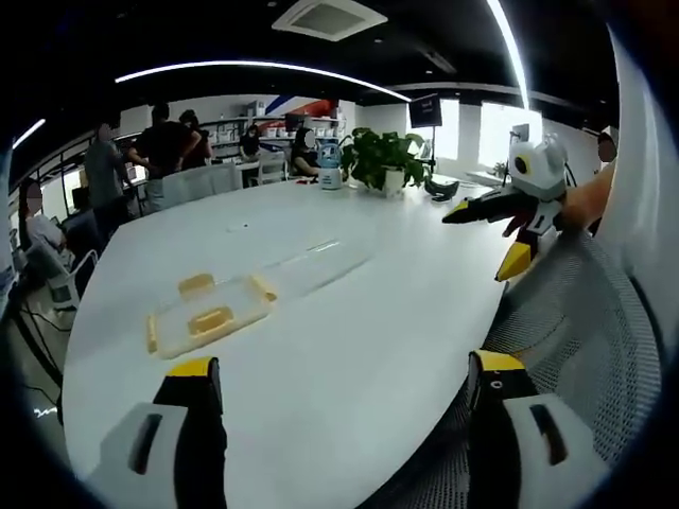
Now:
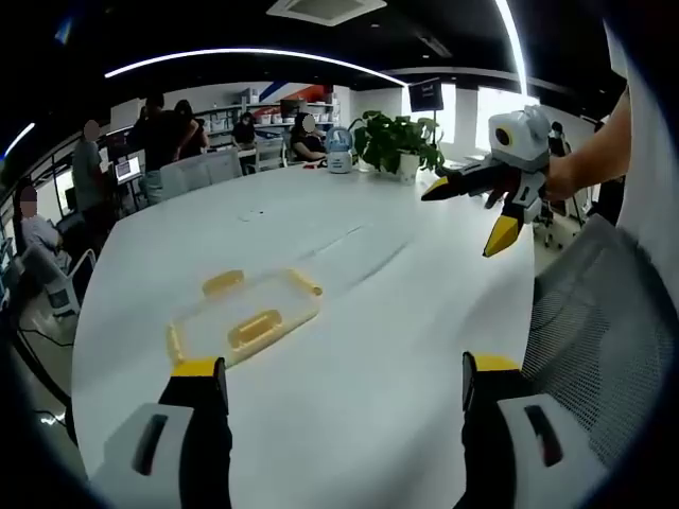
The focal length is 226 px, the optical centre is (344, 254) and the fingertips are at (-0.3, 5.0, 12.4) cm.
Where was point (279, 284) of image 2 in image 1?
[242, 289]
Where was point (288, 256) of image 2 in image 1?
[256, 265]
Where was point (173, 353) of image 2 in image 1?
[149, 336]
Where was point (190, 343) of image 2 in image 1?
[163, 331]
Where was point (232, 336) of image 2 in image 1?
[191, 325]
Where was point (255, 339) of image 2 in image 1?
[210, 330]
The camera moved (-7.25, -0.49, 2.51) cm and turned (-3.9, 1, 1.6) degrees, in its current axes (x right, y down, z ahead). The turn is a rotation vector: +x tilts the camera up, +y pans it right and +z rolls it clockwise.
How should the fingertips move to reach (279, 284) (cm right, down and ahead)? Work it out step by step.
Match in image 1: (242, 289)
Lens distortion: too large to triangulate
Depth: about 29.5 cm
Right of the camera: about -8.8 cm
Down from the camera: about 4.1 cm
From the fingertips = (right, down, depth) - fingertips = (-8.8, 4.1, 29.5) - (-0.3, 5.0, 12.4) = (-8.5, -0.9, 17.1) cm
Between the fingers? no
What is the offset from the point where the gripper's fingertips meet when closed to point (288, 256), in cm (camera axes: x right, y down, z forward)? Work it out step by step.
Match in image 1: (256, 265)
Lens distortion: too large to triangulate
Depth: about 36.0 cm
Right of the camera: about -9.2 cm
Down from the camera: about 0.3 cm
From the fingertips = (right, down, depth) - fingertips = (-9.2, 0.3, 36.0) - (-0.3, 5.0, 12.4) = (-8.9, -4.7, 23.6) cm
Between the fingers? no
